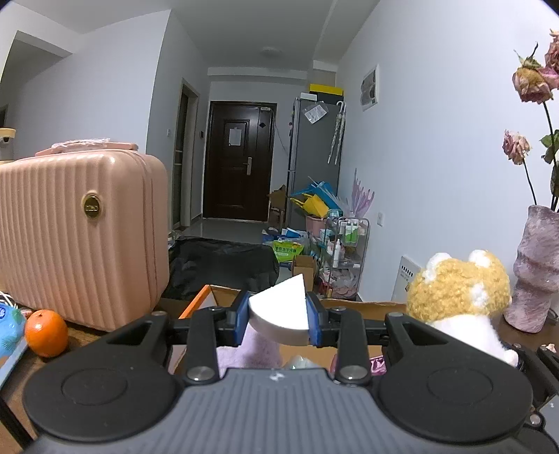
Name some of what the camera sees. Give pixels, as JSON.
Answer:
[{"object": "lilac cloth", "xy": [244, 349]}]

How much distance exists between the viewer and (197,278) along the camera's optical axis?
1.10 metres

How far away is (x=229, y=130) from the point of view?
4.34 m

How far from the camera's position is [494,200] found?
66.9cm

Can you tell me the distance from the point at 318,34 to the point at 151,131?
7.419ft

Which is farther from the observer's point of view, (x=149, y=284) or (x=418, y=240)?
(x=418, y=240)

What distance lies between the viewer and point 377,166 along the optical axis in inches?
69.65

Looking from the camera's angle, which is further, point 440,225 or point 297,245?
point 297,245

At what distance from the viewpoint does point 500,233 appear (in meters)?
0.64

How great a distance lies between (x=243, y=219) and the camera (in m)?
4.75

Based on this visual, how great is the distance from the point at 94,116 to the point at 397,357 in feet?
10.19

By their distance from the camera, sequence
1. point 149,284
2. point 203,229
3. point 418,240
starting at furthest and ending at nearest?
point 203,229 > point 418,240 > point 149,284

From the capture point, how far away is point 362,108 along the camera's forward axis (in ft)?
6.82

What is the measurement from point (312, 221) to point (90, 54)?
10.618 ft

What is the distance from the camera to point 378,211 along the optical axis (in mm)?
1724

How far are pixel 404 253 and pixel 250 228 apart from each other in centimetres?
321.2

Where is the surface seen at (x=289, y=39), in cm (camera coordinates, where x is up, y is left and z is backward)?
(251.8, -14.9, -272.2)

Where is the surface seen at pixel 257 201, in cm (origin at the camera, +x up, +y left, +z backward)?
(56.9, 36.6, -467.9)
